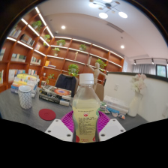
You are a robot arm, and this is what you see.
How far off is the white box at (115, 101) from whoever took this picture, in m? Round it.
Approximately 0.5 metres.

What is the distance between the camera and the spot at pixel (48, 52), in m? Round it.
Approximately 2.1 metres.

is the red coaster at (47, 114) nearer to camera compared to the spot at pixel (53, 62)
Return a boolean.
True

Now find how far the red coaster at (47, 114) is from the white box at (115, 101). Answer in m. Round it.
Approximately 0.5 metres.

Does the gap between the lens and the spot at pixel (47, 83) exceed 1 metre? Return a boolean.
True

